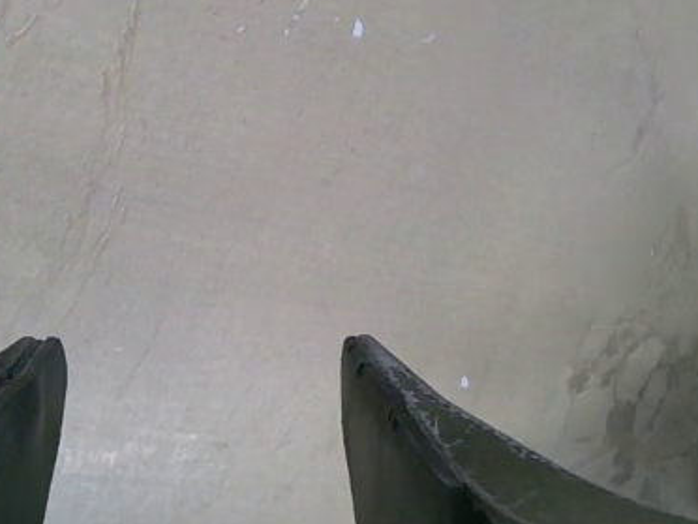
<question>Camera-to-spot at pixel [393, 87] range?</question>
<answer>It's roughly 33.0 cm from the lens.</answer>
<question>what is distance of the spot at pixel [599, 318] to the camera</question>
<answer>Estimated at 43.2 cm.</answer>
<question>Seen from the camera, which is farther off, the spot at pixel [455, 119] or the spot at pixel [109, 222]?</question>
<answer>the spot at pixel [455, 119]</answer>
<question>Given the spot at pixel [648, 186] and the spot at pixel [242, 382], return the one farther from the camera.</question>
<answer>Looks like the spot at pixel [648, 186].</answer>
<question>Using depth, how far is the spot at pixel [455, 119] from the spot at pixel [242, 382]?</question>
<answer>Estimated: 14.5 cm.</answer>
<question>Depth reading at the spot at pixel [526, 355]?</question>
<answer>Approximately 40.0 cm.</answer>
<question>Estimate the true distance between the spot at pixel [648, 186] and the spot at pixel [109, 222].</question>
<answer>About 29.7 cm apart.</answer>
